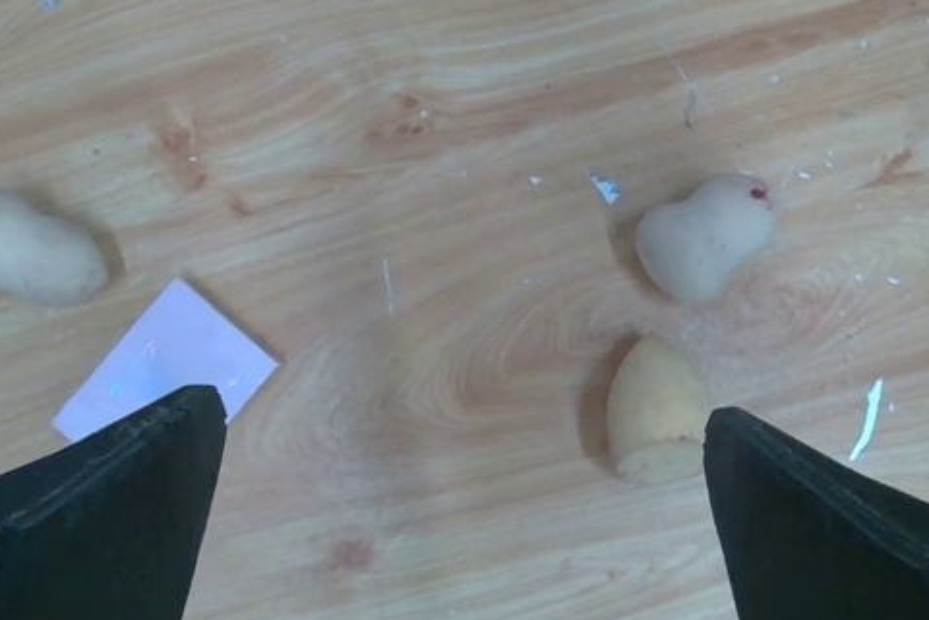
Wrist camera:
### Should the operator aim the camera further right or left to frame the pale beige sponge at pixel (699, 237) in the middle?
Right.

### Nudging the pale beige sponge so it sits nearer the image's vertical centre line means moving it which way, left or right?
Left.

